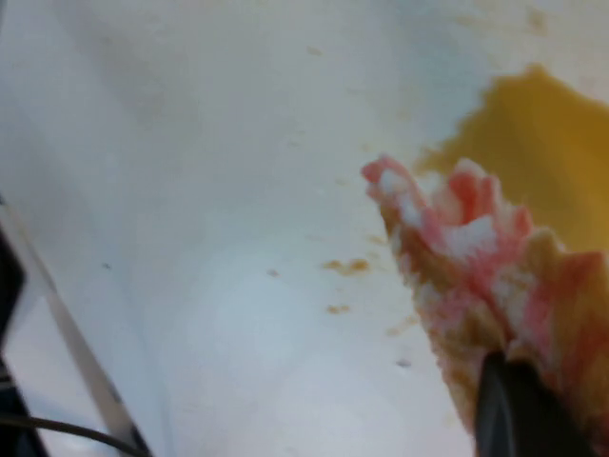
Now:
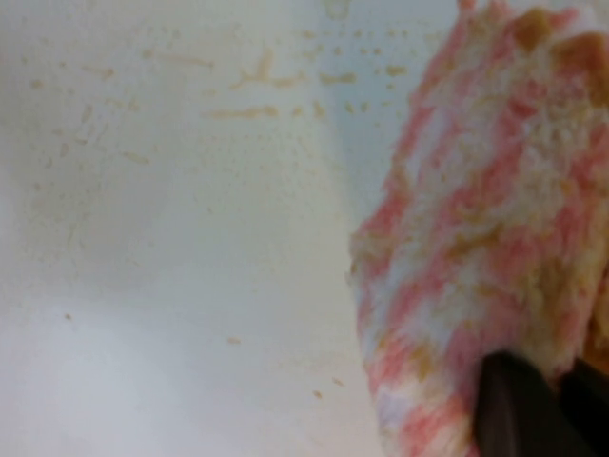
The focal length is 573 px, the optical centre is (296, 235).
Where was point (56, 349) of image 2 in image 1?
[175, 186]
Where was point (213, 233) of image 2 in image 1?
[232, 81]
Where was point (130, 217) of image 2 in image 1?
[193, 93]
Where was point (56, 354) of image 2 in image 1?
[175, 189]
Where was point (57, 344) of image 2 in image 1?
[175, 183]
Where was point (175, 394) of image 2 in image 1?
[234, 184]
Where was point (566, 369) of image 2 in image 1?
on the gripper
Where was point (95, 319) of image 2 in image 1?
[189, 160]
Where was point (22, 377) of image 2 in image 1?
[162, 209]
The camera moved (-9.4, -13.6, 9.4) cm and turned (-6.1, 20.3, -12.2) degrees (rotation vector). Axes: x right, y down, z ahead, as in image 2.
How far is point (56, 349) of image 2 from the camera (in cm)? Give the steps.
In image 1: (175, 186)
Lens distortion: small
Corrected for the turn = (175, 186) rotated by (6.1, -20.3, 12.2) degrees = (-45, 58)
Shift in y = 58 − 349 = -291 px
Pixels from centre = 58 − 235 = -177 px
Depth = (focal length × move down − pixels from centre × move ahead) ÷ shift = (573 × (-13.6) − (-177) × 9.4) ÷ (-291) = (-7792.8 − (-1663.8)) ÷ (-291) = -6129 ÷ (-291) = 21.1 cm
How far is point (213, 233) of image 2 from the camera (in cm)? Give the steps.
In image 1: (232, 81)
Lens distortion: small
Corrected for the turn = (232, 81) rotated by (6.1, -20.3, 12.2) degrees = (51, -42)
Shift in y = -42 − 233 = -275 px
Pixels from centre = -42 − 235 = -277 px
Depth = (focal length × move down − pixels from centre × move ahead) ÷ shift = (573 × (-13.6) − (-277) × 9.4) ÷ (-275) = (-7792.8 − (-2603.8)) ÷ (-275) = -5189 ÷ (-275) = 18.9 cm
